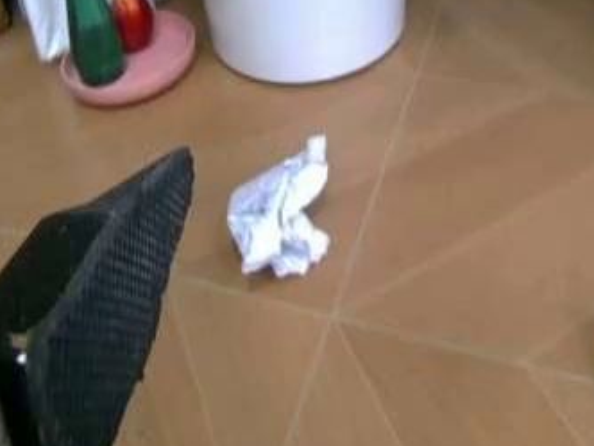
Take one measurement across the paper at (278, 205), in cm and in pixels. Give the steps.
Actual size: about 9.2 cm
Opposite edges: (227, 207), (308, 205)
Size in the image = sqrt((308 - 227)^2 + (207 - 205)^2) = 81 px
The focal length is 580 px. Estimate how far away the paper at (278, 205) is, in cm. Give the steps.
Distance from the camera = focal length * actual size / size in the image = 580 * 9.2 / 81 = 65.9 cm
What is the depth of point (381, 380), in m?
0.562
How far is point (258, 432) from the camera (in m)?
0.532
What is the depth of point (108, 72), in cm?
92.2
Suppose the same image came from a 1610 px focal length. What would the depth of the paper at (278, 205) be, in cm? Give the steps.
Distance from the camera = focal length * actual size / size in the image = 1610 * 9.2 / 81 = 182.9 cm
